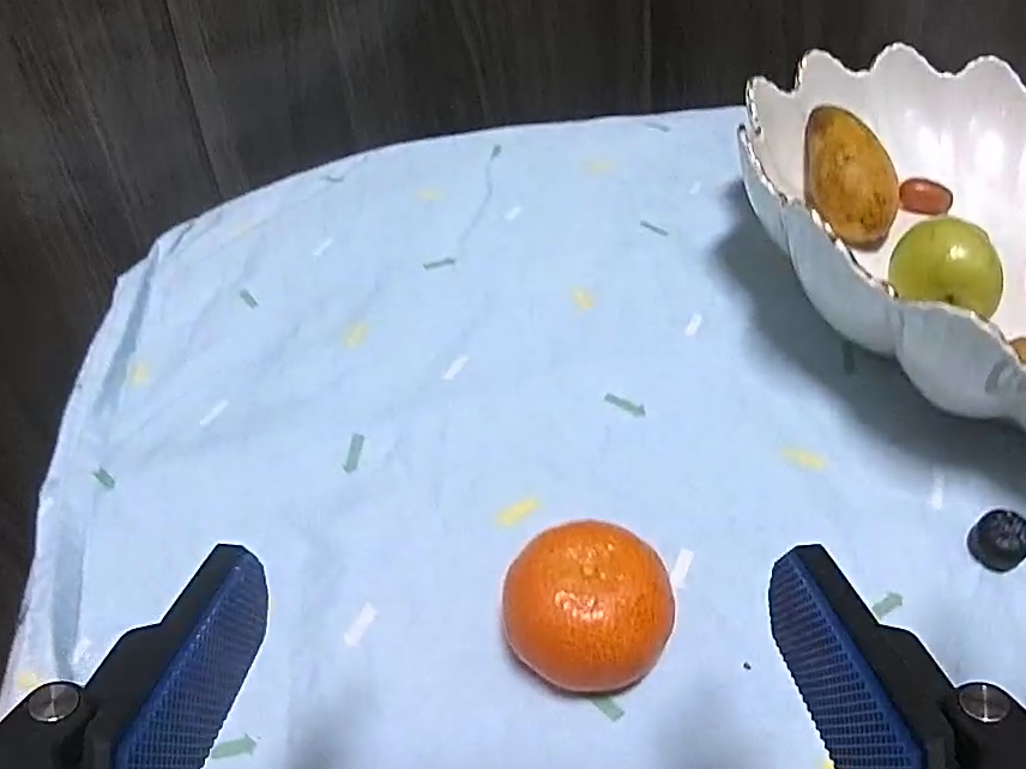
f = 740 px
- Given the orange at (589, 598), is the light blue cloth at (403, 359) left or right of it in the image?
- Left.
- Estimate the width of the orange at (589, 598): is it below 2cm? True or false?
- False.
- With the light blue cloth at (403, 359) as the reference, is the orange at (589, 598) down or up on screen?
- Down.
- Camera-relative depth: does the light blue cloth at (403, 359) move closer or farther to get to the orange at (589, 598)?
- Closer.
